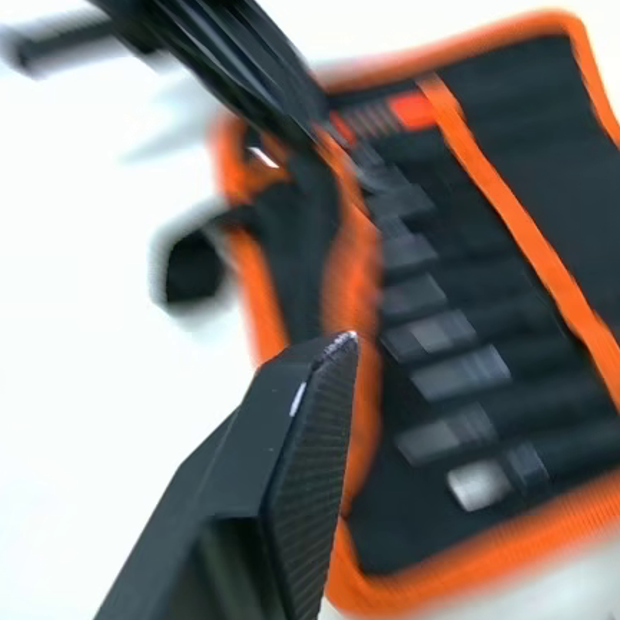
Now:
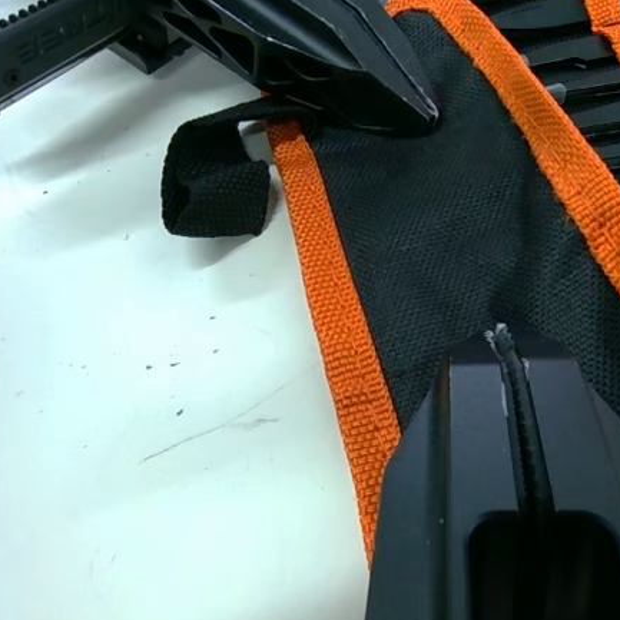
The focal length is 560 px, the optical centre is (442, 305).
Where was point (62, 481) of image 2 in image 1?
[101, 452]
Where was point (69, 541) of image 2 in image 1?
[108, 487]
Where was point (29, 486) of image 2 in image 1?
[79, 456]
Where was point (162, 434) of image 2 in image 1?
[165, 422]
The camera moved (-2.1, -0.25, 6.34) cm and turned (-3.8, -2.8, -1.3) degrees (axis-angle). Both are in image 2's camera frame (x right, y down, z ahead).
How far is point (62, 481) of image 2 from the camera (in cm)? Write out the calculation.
In image 1: (101, 452)
Lens distortion: too large to triangulate
Depth by eye ≈ 9.8 cm
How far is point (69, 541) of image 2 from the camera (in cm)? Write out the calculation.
In image 1: (108, 487)
Lens distortion: too large to triangulate
Depth by eye ≈ 9.2 cm
